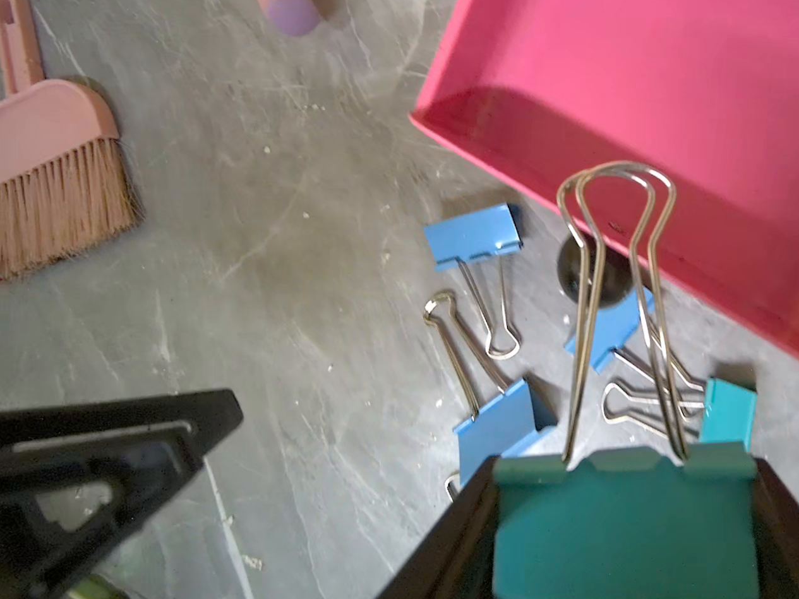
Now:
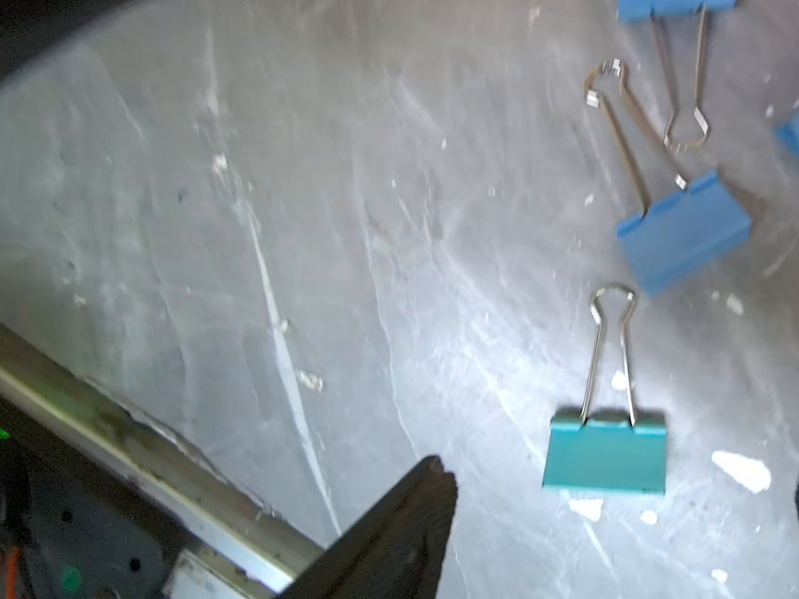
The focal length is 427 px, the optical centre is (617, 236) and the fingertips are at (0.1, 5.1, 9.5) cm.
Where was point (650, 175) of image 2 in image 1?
[481, 380]
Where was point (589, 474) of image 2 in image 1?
out of view
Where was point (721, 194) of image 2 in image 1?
[528, 396]
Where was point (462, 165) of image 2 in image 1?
[344, 384]
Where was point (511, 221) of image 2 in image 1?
[384, 425]
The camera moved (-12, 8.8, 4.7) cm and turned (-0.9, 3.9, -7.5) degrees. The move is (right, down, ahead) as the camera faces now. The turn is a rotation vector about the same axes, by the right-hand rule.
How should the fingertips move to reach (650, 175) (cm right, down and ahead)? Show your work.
In image 1: (481, 380)
Lens distortion: small
With the camera's turn undone = (481, 380) rotated by (0.9, -3.9, 7.5) degrees = (431, 355)
Parallax in x = 431 - 650 = -219 px
Pixels from centre = 431 - 617 = -186 px
Depth = (focal length * move right - pixels from centre * move ahead) / parallax = (427 * (-12) - (-186) * 4.7) / (-219) = (-5124 - (-874.2)) / (-219) = -4249.8 / (-219) = 19.4 cm
Right of the camera ~ 1.5 cm
Down from the camera ~ -2.6 cm
From the fingertips = (right, down, depth) - fingertips = (1.5, -2.6, 19.4) - (0.1, 5.1, 9.5) = (1.4, -7.7, 9.9) cm
Between the fingers? no
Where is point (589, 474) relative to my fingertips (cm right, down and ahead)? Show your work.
In image 1: out of view, so can't triangulate
Estimated depth ~ 17.8 cm
Right of the camera ~ -1.2 cm
Down from the camera ~ 9.3 cm
From the fingertips = (right, down, depth) - fingertips = (-1.2, 9.3, 17.8) - (0.1, 5.1, 9.5) = (-1.3, 4.2, 8.3) cm
Between the fingers? no
